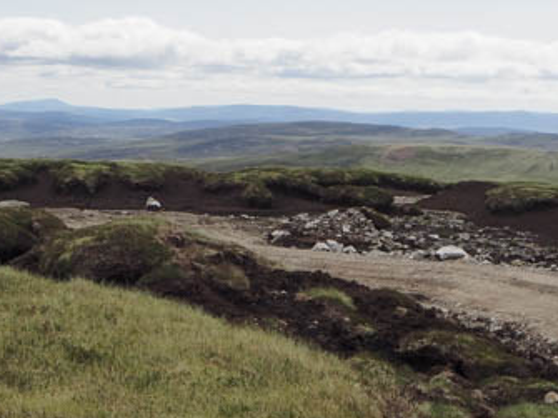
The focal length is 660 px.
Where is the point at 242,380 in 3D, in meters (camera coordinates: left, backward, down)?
(0.77, -12.79, 3.34)

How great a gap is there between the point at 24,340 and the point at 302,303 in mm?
11786

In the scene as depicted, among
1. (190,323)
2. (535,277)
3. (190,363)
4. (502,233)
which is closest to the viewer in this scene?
(190,363)

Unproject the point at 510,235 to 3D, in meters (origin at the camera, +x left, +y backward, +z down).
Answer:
(-14.43, -44.89, 1.75)

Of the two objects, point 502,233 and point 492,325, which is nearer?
point 492,325

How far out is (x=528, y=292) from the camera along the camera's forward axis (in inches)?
1151

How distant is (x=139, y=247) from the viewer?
2419 centimetres

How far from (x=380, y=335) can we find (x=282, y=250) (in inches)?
652

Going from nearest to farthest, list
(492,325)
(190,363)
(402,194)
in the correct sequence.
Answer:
(190,363) < (492,325) < (402,194)

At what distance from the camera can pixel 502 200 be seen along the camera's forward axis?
51.7m

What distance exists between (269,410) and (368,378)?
186 inches

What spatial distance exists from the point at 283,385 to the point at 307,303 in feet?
36.5

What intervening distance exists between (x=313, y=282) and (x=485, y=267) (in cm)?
1217

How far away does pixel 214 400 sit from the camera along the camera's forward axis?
11552 millimetres

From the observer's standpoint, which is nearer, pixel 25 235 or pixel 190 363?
pixel 190 363

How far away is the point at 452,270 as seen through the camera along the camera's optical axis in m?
33.6

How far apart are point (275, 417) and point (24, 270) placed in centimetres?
1470

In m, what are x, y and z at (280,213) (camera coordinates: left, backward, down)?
(0.14, -52.60, 0.45)

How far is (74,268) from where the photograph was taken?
2291 centimetres

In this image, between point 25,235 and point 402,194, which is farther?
point 402,194

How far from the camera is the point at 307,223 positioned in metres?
47.5

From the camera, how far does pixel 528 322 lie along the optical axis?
24.7 meters

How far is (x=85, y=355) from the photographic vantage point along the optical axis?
1358 centimetres
